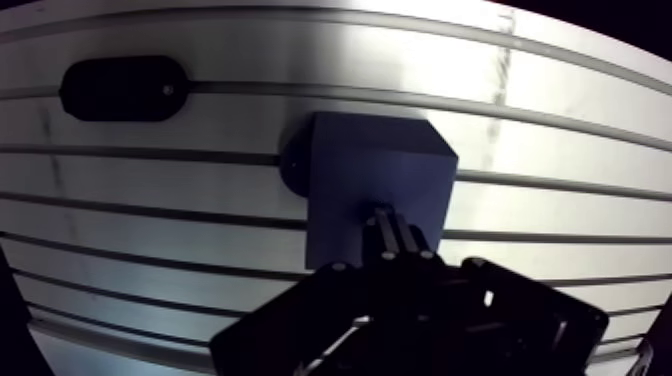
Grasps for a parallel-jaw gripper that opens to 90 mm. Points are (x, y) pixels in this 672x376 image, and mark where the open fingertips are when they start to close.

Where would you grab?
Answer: [[119, 41], [124, 132]]

